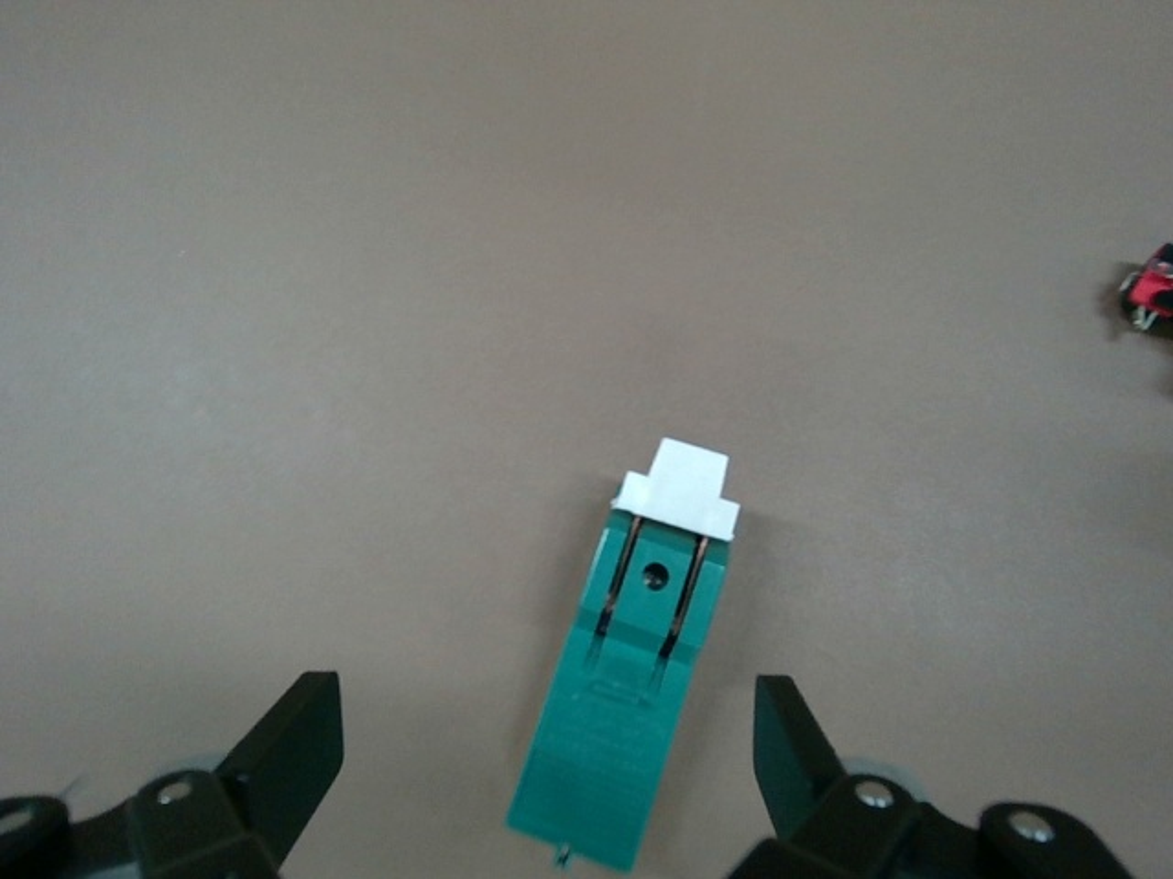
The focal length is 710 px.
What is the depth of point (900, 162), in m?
0.307
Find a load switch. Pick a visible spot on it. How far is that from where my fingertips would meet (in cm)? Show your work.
Where the fingertips would meet: at (547, 715), depth ≈ 16.4 cm
Load switch: at (640, 687), depth ≈ 22.9 cm
Ahead = object depth − fingertip depth = 22.9 − 16.4 = 6.5 cm
Right of the fingertips ≈ 2.6 cm
Down from the fingertips ≈ 1.5 cm
Distance = √(ahead² + right² + down²) = √(6.5² + 2.6² + 1.5²) = 7.2 cm
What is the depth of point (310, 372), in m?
0.293
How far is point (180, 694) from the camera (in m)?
0.264
